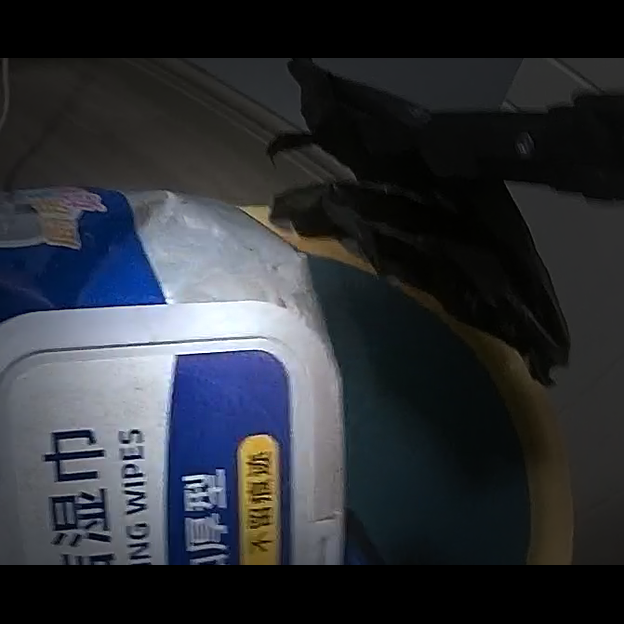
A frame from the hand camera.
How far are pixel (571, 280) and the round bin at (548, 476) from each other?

17.0 cm

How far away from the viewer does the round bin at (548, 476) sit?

24.5 cm

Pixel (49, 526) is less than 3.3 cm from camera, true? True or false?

false

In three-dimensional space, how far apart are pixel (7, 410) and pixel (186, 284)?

4.0 cm

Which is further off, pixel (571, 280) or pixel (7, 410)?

pixel (571, 280)

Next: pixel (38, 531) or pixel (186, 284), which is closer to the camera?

pixel (38, 531)

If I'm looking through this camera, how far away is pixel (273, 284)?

11.1 cm

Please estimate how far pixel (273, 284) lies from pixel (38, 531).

6.2 cm

